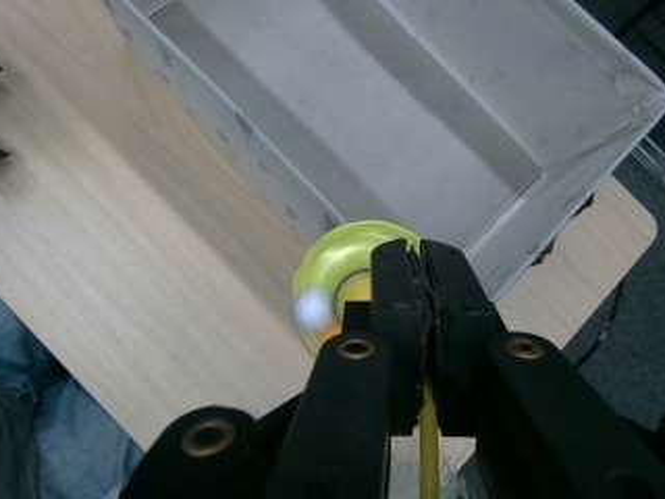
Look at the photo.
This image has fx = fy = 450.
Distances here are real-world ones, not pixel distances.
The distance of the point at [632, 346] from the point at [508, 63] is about 1018 mm.
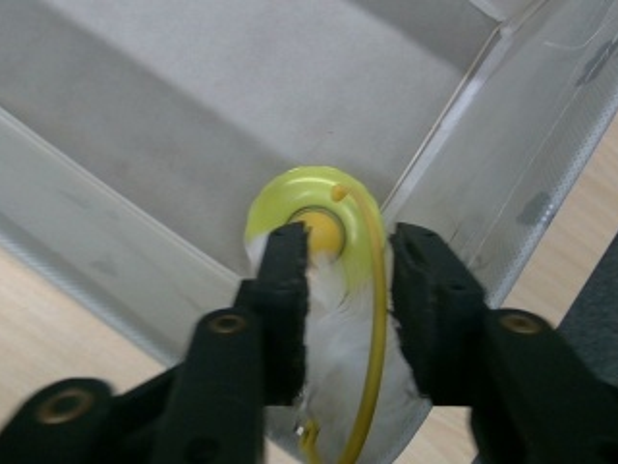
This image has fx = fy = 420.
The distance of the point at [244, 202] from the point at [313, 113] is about 82 mm.
